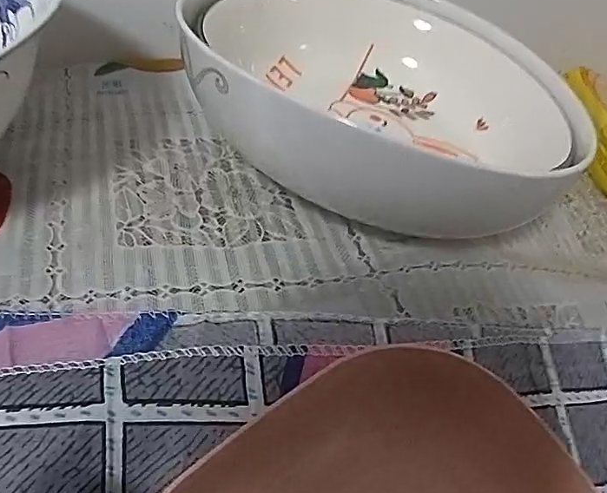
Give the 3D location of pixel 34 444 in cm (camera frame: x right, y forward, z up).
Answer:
(-7.0, 12.0, -5.1)

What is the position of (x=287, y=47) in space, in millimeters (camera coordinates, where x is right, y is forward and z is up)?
(-4, 288, 113)

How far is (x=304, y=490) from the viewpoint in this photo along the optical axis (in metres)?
0.137

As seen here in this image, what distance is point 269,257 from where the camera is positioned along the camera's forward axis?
21.0 centimetres

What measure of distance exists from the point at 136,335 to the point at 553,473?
13.9cm

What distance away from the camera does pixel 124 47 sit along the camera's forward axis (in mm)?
296

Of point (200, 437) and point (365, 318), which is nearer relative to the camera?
point (200, 437)

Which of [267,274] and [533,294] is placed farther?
[533,294]

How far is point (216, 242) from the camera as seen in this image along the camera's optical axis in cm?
21.0

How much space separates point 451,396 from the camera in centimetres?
15.5

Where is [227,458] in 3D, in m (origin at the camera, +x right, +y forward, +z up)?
(-0.018, 0.123, -0.052)

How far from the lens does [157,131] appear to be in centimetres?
25.5

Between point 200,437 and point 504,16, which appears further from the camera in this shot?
point 504,16

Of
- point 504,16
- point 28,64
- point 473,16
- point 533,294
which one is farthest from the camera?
point 504,16

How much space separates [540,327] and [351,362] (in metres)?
0.108

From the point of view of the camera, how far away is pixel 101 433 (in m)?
0.129

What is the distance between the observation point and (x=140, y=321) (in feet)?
0.536

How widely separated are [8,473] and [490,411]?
142 mm

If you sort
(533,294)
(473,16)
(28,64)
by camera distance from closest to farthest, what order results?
(28,64) → (533,294) → (473,16)

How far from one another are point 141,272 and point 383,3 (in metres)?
0.223

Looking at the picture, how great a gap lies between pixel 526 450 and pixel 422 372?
1.68 inches

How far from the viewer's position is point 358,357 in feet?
0.490

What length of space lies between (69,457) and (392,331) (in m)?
0.114
